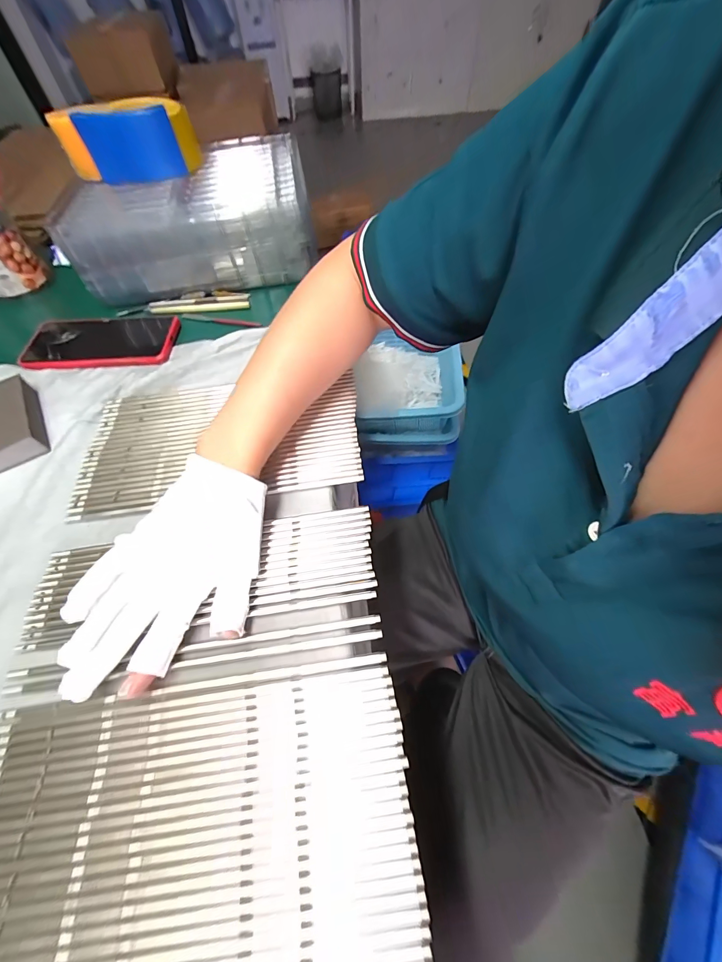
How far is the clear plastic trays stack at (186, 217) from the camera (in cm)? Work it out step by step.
Endpoints: (54, 243), (308, 199)
Real size ≈ 33.7 cm
Size in the image = √((308 - 54)² + (243 - 199)²) = 258 px
Focal length ≈ 370 px
Depth = focal length · real size / size in the image = 370 · 33.7 / 258 = 48.3 cm
